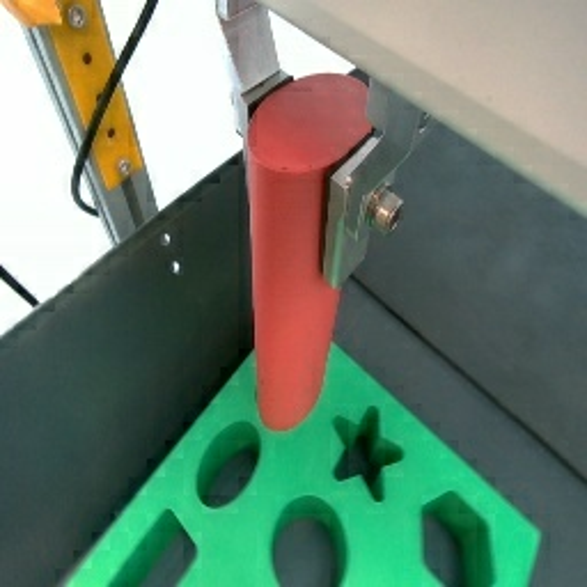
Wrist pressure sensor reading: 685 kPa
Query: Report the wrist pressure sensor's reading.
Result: 685 kPa
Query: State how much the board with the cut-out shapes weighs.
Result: I can't tell the board's weight from the photo.
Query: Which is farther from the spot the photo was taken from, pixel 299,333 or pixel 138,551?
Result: It's pixel 138,551.
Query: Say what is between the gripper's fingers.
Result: A red cylindrical peg is between the gripper's fingers.
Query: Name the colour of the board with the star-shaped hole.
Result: The board is green.
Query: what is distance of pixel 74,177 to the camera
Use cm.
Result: Around 25.8 centimetres.
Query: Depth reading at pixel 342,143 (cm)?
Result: About 11.7 centimetres from the camera.
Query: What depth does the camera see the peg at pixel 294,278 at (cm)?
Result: Roughly 14.5 centimetres.
